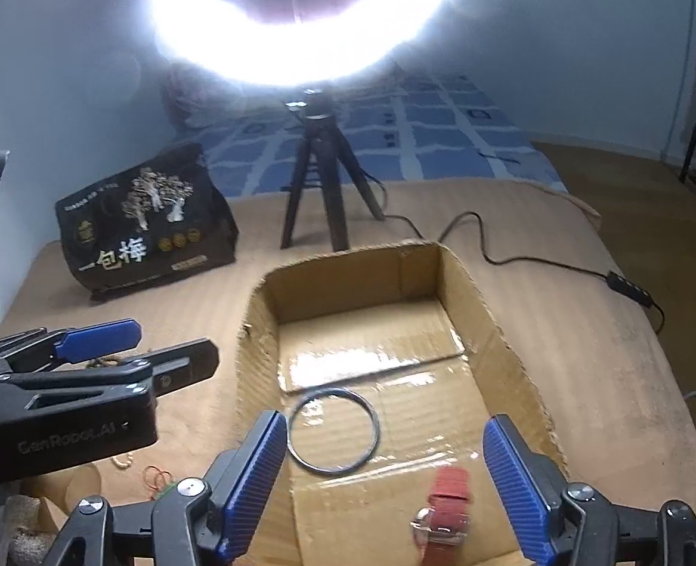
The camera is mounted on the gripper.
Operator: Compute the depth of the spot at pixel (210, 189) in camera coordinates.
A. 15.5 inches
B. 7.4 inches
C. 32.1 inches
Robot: A. 15.5 inches
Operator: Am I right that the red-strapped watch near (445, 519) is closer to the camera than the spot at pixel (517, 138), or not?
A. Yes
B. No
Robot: A. Yes
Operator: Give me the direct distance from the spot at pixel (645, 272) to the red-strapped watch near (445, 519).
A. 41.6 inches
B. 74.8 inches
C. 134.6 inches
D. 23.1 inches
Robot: A. 41.6 inches
